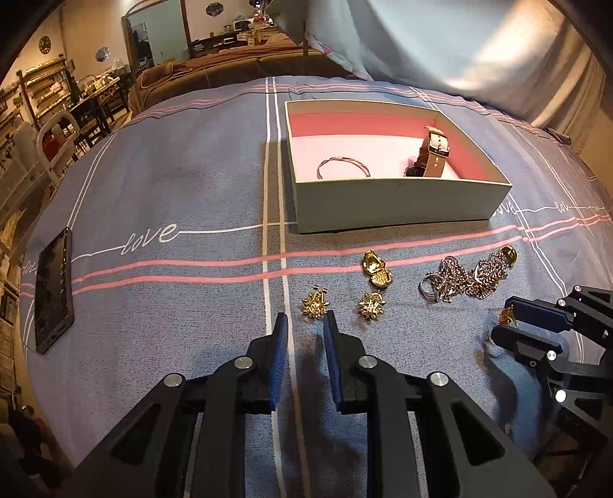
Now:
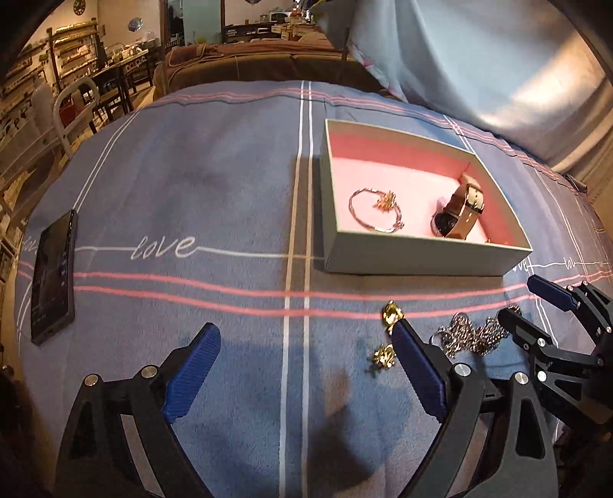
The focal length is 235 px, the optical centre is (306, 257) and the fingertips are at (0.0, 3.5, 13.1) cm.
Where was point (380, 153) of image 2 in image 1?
[344, 125]
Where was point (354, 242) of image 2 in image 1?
[317, 192]
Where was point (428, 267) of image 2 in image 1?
[403, 213]
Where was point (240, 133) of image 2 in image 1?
[211, 131]
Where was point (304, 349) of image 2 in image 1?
[285, 307]
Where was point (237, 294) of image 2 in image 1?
[218, 266]
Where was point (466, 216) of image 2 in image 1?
[433, 161]
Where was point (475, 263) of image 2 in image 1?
[452, 204]
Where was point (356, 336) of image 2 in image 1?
[338, 289]
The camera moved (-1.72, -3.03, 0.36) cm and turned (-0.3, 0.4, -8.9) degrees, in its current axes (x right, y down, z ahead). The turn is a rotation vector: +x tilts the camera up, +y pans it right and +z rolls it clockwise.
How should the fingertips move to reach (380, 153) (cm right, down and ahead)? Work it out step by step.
In image 1: (344, 125)
Lens distortion: too large to triangulate
Depth ≈ 24.0 cm
Right of the camera ≈ 8.4 cm
Down from the camera ≈ -11.8 cm
From the fingertips = (right, down, depth) - fingertips = (8.4, -11.8, 24.0) - (0.0, 3.5, 13.1) = (8.4, -15.3, 10.9) cm
Would the fingertips close on that exact spot? no
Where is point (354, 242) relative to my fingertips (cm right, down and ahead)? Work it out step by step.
In image 1: (317, 192)
Lens distortion: small
Without the rotation = (317, 192) rotated by (0.3, -0.4, 8.9) degrees = (325, 193)
Shift in y = 193 - 242 = -49 px
Pixels from centre = 193 - 257 = -64 px
Depth = (focal length * move down - pixels from centre * move ahead) / shift = (235 * (-3.03) - (-64) * 0.36) / (-49) = (-712.05 - (-23.04)) / (-49) = -689.01 / (-49) = 14.1 cm
Right of the camera = (x - centre x) * depth / focal length = (354 - 306) * 14.1 / 235 = 2.9 cm
Down from the camera = (y - centre y) * depth / focal length = (242 - 257) * 14.1 / 235 = -0.9 cm
From the fingertips = (right, down, depth) - fingertips = (2.9, -0.9, 14.1) - (0.0, 3.5, 13.1) = (2.9, -4.4, 1.0) cm
Would the fingertips close on that exact spot? no
